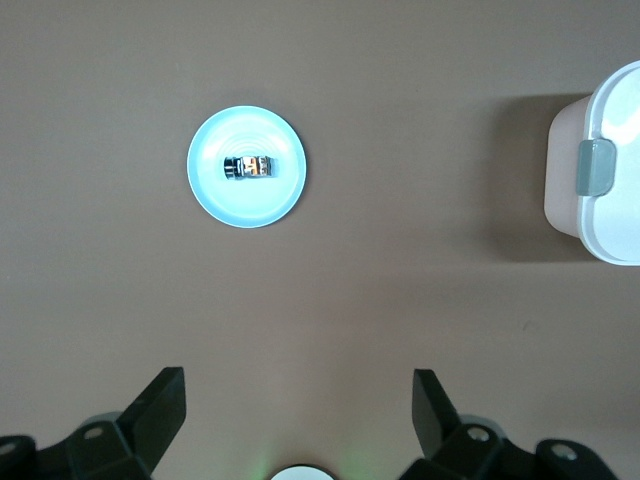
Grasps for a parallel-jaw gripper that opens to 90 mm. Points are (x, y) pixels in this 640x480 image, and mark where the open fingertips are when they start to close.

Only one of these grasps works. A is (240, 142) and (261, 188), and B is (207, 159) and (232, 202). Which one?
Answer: A

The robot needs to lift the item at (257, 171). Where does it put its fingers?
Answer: [[246, 149], [248, 184]]

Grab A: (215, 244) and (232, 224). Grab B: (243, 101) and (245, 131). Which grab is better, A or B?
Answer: B

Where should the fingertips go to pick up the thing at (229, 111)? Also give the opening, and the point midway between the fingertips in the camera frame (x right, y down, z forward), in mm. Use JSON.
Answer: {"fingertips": [[249, 131], [250, 100]], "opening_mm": 46, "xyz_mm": [-113, -196, 593]}

